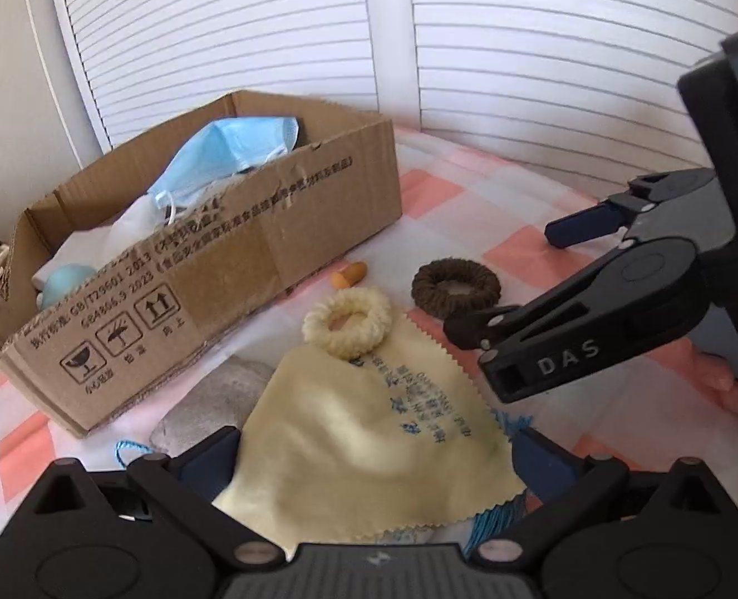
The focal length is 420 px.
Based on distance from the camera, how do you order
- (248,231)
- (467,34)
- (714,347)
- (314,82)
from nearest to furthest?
1. (714,347)
2. (248,231)
3. (467,34)
4. (314,82)

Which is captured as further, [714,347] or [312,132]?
[312,132]

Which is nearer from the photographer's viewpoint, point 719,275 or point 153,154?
point 719,275

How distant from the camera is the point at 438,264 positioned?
0.23 metres

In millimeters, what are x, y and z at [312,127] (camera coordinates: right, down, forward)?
(-44, -135, 303)

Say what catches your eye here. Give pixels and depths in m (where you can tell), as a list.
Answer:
- brown scrunchie [456, 287]: 0.226 m
- cream scrunchie [347, 321]: 0.208 m
- cardboard box [227, 271]: 0.206 m
- blue face mask [222, 148]: 0.325 m
- yellow cloth [361, 421]: 0.138 m
- blue cord [130, 451]

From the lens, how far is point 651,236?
0.434 feet

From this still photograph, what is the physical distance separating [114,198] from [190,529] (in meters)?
0.39

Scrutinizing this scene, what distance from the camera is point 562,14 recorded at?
0.953ft

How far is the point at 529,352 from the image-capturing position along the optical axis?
4.95 inches

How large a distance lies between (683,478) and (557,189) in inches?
10.83

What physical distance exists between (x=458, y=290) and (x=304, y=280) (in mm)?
92

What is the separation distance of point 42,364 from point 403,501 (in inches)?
6.79

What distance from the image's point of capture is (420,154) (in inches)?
14.16

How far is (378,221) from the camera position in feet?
0.86

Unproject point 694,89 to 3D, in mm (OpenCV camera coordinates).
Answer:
(83, -57, 72)

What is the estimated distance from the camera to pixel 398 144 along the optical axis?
1.247 ft

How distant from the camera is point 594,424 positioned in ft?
0.52
